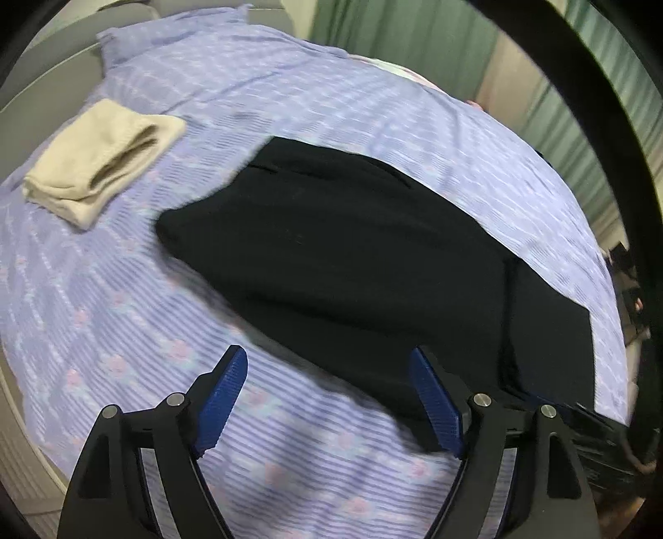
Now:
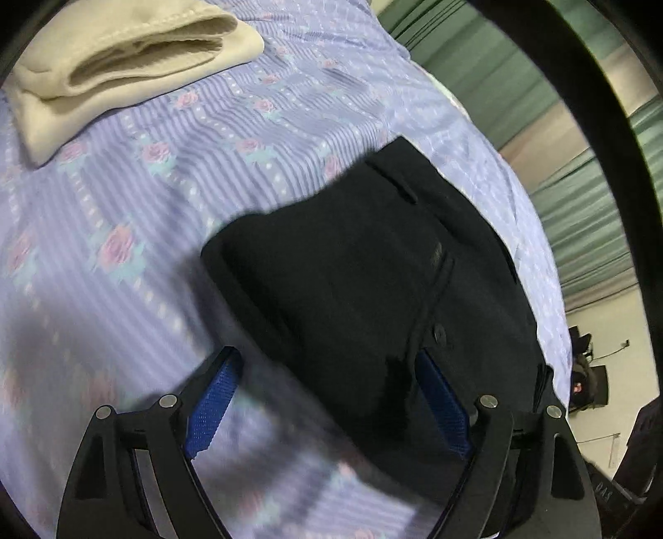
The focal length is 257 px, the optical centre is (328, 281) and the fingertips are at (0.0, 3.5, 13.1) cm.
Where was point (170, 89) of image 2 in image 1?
[140, 175]
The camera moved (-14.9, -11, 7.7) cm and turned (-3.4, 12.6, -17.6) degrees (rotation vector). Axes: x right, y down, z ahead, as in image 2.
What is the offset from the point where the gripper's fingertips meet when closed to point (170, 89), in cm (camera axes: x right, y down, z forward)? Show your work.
Same point in image 1: (140, 175)
Lens distortion: too large to triangulate
Depth ~ 14.5 cm
Right of the camera ~ -13.9 cm
Down from the camera ~ -16.8 cm
Offset = (right, down, depth) - fingertips = (-13.9, -16.8, 14.5) - (0.0, 3.5, 13.1) = (-13.9, -20.3, 1.4) cm
Would the fingertips close on that exact spot? no
